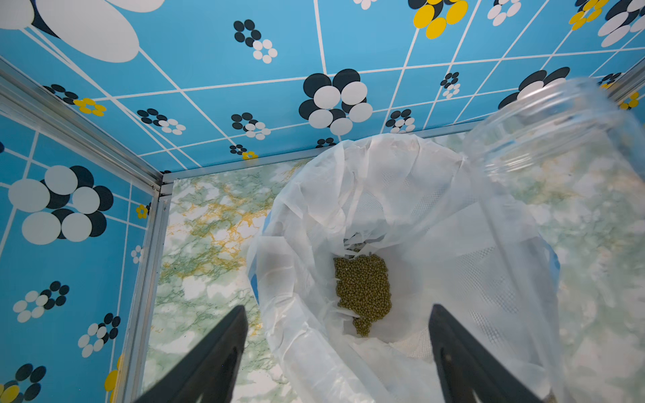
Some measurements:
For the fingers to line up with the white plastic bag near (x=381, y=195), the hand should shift 6.7 centimetres right.
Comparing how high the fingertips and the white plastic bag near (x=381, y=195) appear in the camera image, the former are lower.
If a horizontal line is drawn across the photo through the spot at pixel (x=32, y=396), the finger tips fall above it.
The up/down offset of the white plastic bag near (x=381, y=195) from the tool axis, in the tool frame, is 6.0 centimetres down.
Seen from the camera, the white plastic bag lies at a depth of 31.2 centimetres.
